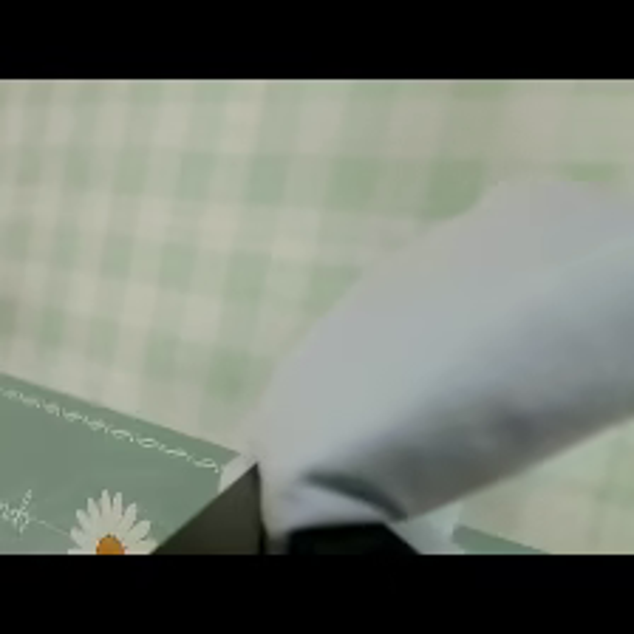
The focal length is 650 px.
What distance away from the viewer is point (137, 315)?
602 mm

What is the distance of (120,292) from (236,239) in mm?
142

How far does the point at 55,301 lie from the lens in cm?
66.0

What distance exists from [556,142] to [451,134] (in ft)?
0.221

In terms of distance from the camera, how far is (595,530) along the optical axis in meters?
0.389

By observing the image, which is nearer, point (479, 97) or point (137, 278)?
point (479, 97)

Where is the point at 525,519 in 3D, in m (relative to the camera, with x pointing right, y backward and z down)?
(0.158, -0.411, 0.106)

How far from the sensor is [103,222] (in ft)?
2.071

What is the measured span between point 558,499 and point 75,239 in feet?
1.624

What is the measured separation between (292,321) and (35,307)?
31.6 centimetres

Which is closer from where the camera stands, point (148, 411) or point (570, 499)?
point (570, 499)

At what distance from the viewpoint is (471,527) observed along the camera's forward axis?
1.406ft

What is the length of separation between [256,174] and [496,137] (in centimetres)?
19.3

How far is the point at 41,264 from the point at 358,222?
0.366m

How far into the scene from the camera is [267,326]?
0.516 metres

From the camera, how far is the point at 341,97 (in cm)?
47.6

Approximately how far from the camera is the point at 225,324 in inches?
21.46

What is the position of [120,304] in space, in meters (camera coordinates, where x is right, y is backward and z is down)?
(-0.147, -0.615, -0.046)

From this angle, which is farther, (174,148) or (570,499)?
(174,148)

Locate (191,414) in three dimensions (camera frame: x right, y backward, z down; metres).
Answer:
(-0.073, -0.562, 0.054)

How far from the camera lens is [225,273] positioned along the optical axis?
546 millimetres
